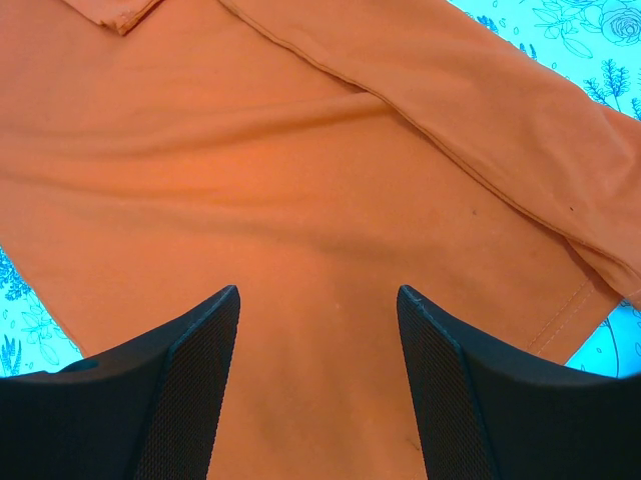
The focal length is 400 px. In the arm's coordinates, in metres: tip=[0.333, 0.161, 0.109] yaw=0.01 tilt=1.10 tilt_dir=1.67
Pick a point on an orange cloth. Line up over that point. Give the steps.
Orange cloth: at (183, 160)
Going straight down, the gripper lands at: (343, 309)
Error right in the picture ≈ -0.112 m
Error up in the picture ≈ 0.104 m
Picture right, in the arm's axes = (cos(yaw), sin(yaw)) = (cos(0.01), sin(0.01)) = (1.000, 0.010)
Picture up, in the arm's axes = (-sin(yaw), cos(yaw)) = (-0.010, 1.000)
Move = error right · picture right + error up · picture up = -0.112 · (1.000, 0.010) + 0.104 · (-0.010, 1.000) = (-0.113, 0.103) m
Target = tip + move = (0.333, 0.161) + (-0.113, 0.103) = (0.220, 0.264) m
Length of the move = √((-0.113)² + 0.103²) = 0.153 m
Lined up before the move (within 0.02 m)? 0.153 ≥ 0.02, so no
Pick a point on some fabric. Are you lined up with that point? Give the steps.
Fabric: at (118, 15)
Going straight down, the gripper lands at: (343, 309)
Error right in the picture ≈ -0.175 m
Error up in the picture ≈ 0.230 m
Picture right, in the arm's axes = (cos(yaw), sin(yaw)) = (cos(0.01), sin(0.01)) = (1.000, 0.010)
Picture up, in the arm's axes = (-sin(yaw), cos(yaw)) = (-0.010, 1.000)
Move = error right · picture right + error up · picture up = -0.175 · (1.000, 0.010) + 0.230 · (-0.010, 1.000) = (-0.177, 0.228) m
Target = tip + move = (0.333, 0.161) + (-0.177, 0.228) = (0.156, 0.389) m
Length of the move = √((-0.177)² + 0.228²) = 0.289 m
Lined up (within 0.02 m)? 0.289 ≥ 0.02, so no
